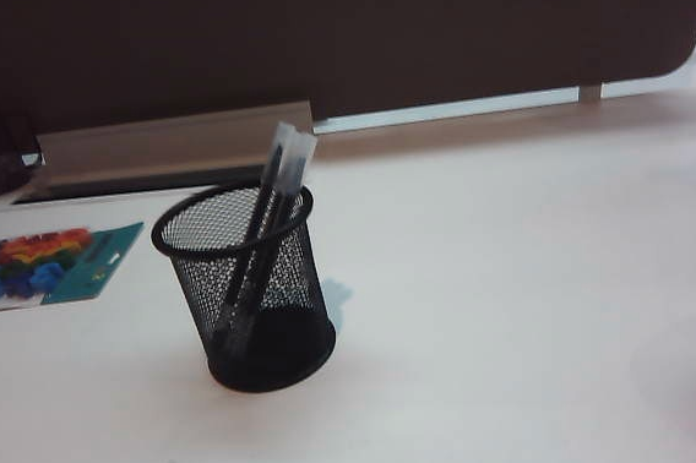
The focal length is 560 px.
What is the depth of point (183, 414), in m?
0.324
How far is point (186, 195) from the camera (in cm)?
61.7
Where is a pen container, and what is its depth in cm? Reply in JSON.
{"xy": [265, 326], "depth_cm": 31.2}
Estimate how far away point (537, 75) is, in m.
0.635
